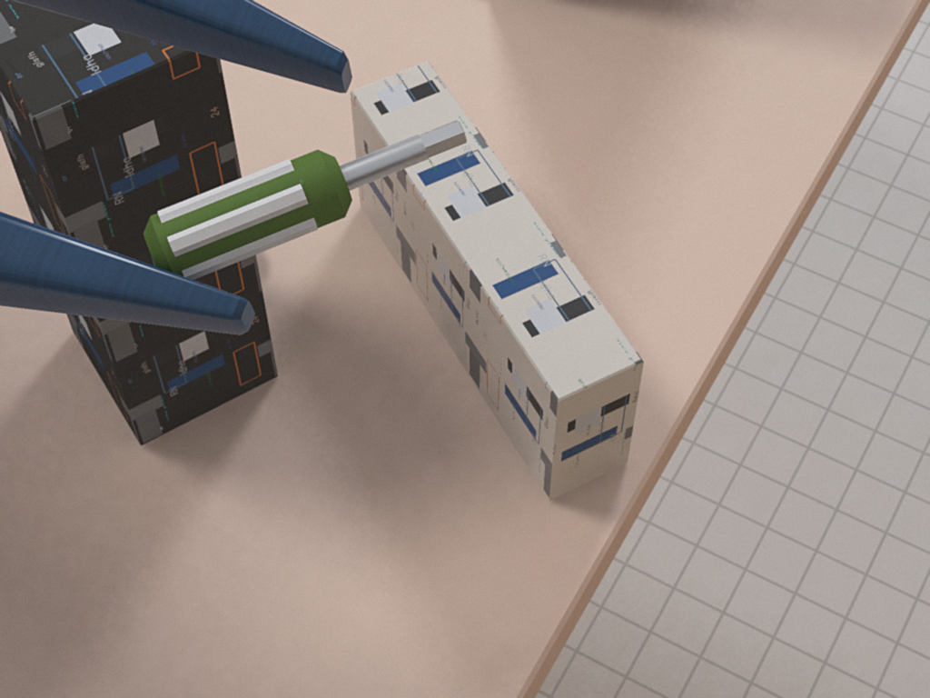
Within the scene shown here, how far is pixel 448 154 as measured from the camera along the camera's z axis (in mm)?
688

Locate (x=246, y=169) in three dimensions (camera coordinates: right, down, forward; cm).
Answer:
(-10.6, -8.7, 78.9)

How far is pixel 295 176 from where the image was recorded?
1.211 feet

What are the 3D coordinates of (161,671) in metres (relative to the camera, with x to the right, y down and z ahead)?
(-0.121, 0.128, 0.646)

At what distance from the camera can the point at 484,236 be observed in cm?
66.4

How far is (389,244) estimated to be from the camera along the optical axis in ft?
2.479

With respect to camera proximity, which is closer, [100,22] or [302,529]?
[100,22]

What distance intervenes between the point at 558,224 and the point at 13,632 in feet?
1.008

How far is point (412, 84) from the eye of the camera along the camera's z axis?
71.0cm

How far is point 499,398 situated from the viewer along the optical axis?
69.1cm

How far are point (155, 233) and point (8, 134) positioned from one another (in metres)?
0.262

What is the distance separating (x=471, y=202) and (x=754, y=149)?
7.39 inches

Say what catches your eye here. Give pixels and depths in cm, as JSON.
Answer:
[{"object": "screwdriver", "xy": [277, 204], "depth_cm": 36.7}]

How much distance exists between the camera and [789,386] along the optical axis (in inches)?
61.80

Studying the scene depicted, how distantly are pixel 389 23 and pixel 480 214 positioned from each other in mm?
212

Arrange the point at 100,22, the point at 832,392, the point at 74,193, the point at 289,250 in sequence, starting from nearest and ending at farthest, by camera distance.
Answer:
the point at 100,22 < the point at 74,193 < the point at 289,250 < the point at 832,392

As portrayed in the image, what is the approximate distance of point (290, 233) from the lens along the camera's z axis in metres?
0.371

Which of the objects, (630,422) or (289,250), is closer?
(630,422)
